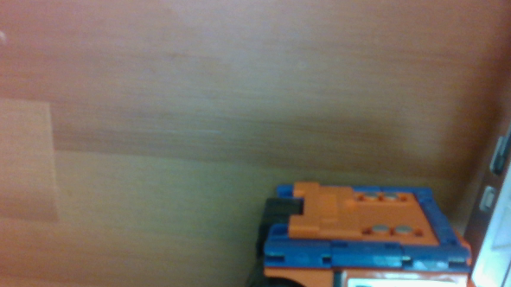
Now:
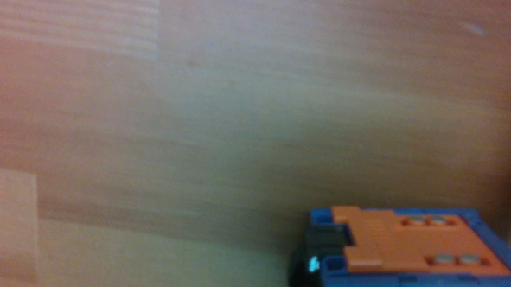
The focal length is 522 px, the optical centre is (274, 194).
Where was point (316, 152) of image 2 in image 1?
[318, 54]
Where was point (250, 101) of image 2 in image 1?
[249, 7]
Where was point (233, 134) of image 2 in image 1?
[235, 42]
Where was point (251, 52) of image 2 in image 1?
out of view
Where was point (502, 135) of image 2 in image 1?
[497, 20]
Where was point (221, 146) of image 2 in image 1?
[224, 56]
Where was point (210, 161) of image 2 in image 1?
[214, 73]
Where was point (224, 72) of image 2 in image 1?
out of view
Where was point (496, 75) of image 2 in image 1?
out of view
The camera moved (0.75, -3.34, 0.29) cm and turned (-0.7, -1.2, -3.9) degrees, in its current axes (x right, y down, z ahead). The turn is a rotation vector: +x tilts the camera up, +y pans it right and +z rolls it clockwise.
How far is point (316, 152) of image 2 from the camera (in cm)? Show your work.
Match in image 1: (318, 54)
Lens distortion: small
Corrected for the turn = (318, 54) rotated by (0.7, 1.2, 3.9) degrees = (339, 51)
Parallax in y = 51 − 152 = -101 px
Pixels from centre = 51 − 194 = -143 px
Depth = (focal length × move down − pixels from centre × move ahead) / parallax = (522 × (-3.34) − (-143) × 0.29) / (-101) = (-1743.48 − (-41.47)) / (-101) = -1702.01 / (-101) = 16.9 cm
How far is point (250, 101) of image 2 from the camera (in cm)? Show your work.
Match in image 1: (249, 7)
Lens distortion: small
Corrected for the turn = (249, 7) rotated by (0.7, 1.2, 3.9) degrees = (273, -1)
Parallax in y = -1 − 101 = -102 px
Pixels from centre = -1 − 194 = -195 px
Depth = (focal length × move down − pixels from centre × move ahead) / parallax = (522 × (-3.34) − (-195) × 0.29) / (-102) = (-1743.48 − (-56.55)) / (-102) = -1686.93 / (-102) = 16.5 cm
